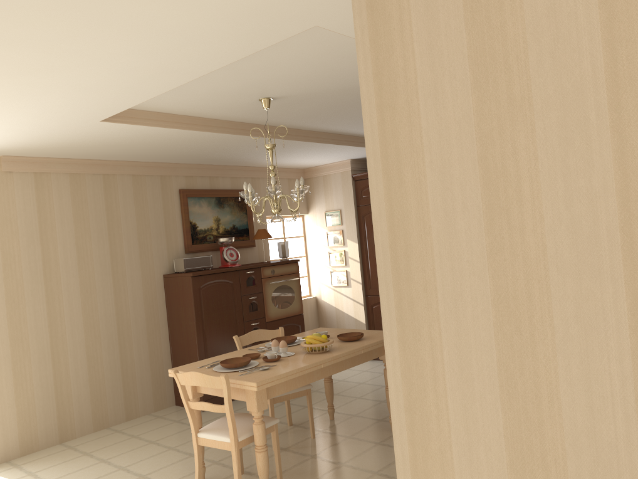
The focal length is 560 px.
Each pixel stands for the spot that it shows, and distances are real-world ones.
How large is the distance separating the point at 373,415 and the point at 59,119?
3369 mm

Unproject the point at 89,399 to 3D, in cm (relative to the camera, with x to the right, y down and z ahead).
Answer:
(-208, 145, 505)

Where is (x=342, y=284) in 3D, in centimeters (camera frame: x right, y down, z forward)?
(30, 58, 708)

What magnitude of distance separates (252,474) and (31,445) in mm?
2132

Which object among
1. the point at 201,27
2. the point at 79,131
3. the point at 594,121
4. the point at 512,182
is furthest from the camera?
the point at 79,131

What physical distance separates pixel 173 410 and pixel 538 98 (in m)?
5.06

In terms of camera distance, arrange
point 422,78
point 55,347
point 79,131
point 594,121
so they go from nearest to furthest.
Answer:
point 594,121
point 422,78
point 79,131
point 55,347

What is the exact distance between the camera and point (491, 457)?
149 cm

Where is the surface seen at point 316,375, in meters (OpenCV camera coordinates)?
(-0.01, 0.92, 3.73)

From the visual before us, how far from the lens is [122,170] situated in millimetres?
5428

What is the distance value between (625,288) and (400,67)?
83 cm

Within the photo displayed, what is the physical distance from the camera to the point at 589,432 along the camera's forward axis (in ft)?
4.32

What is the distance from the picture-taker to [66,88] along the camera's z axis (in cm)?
299

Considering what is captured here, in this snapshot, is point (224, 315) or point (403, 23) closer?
point (403, 23)

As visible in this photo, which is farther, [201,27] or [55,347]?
[55,347]

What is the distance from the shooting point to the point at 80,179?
5130 millimetres

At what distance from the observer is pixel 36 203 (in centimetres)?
482

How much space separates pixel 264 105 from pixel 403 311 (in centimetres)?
270

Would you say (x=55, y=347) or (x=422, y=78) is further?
(x=55, y=347)

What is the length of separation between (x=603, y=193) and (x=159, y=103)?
3.23m

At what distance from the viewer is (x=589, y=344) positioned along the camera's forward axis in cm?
130

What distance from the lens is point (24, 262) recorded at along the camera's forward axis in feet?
15.5

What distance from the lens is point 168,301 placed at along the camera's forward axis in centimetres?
566
